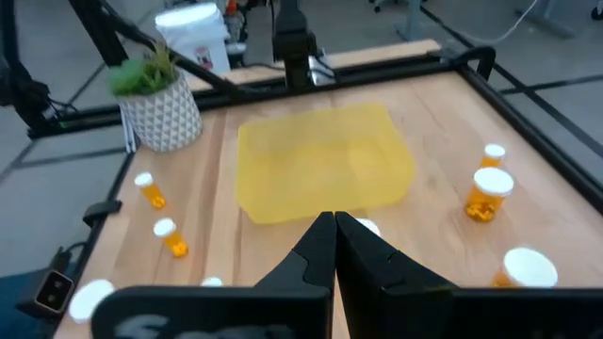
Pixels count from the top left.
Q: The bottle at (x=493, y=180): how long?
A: Roughly 7.6 centimeters.
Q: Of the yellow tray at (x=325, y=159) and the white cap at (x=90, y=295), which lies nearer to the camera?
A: The white cap.
